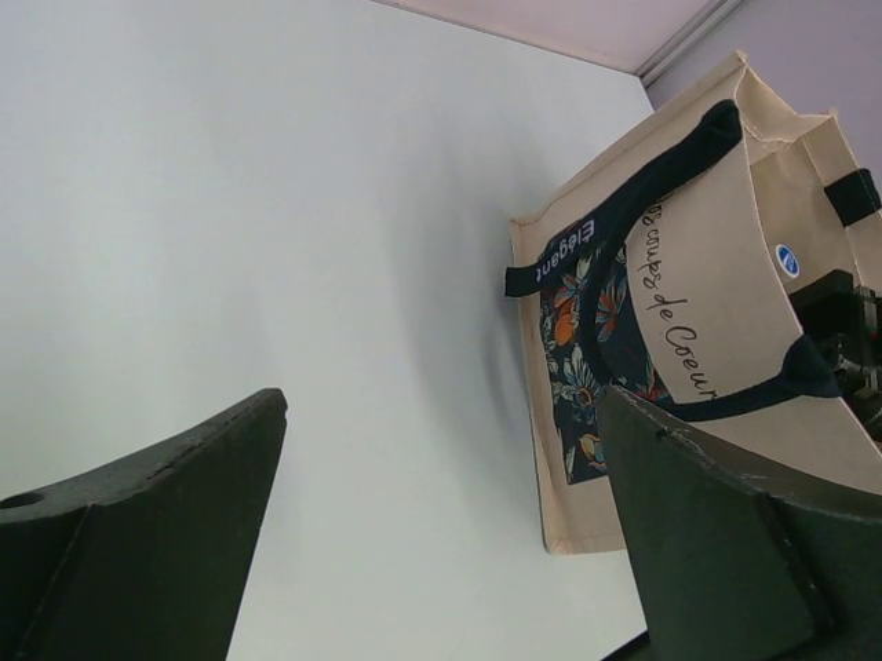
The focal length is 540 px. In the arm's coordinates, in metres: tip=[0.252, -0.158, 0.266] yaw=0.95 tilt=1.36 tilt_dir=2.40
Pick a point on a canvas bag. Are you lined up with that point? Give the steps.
Canvas bag: at (739, 193)
Where the gripper would land if lowered straight down: (249, 511)
Error right in the image ≈ 0.221 m
Error up in the image ≈ 0.174 m
Image right, in the arm's axes = (cos(yaw), sin(yaw)) = (cos(0.95), sin(0.95)) = (0.582, 0.813)
Image up, in the arm's axes = (-sin(yaw), cos(yaw)) = (-0.813, 0.582)
Move = error right · image right + error up · image up = 0.221 · (0.582, 0.813) + 0.174 · (-0.813, 0.582) = (-0.013, 0.281) m
Goal = tip + move = (0.252, -0.158) + (-0.013, 0.281) = (0.239, 0.123) m
Distance to move = √((-0.013)² + 0.281²) = 0.281 m
Lined up (within 0.02 m)? 0.281 ≥ 0.02, so no
